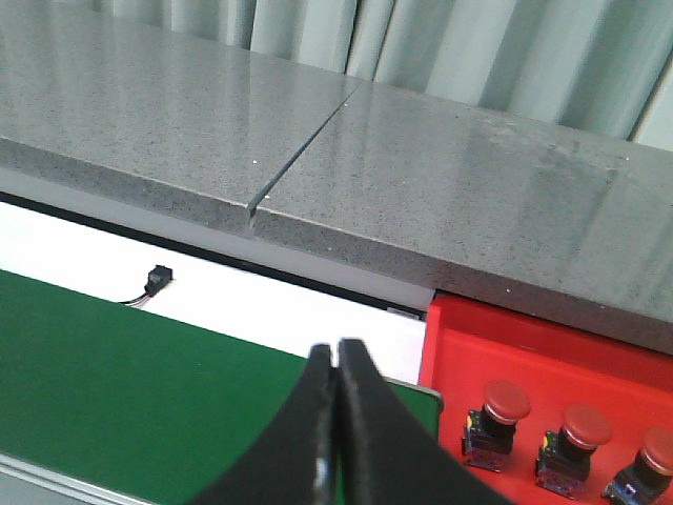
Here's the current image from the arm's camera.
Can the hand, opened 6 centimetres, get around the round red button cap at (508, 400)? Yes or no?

yes

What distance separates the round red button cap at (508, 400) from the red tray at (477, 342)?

17 centimetres

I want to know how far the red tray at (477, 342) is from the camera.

59 centimetres

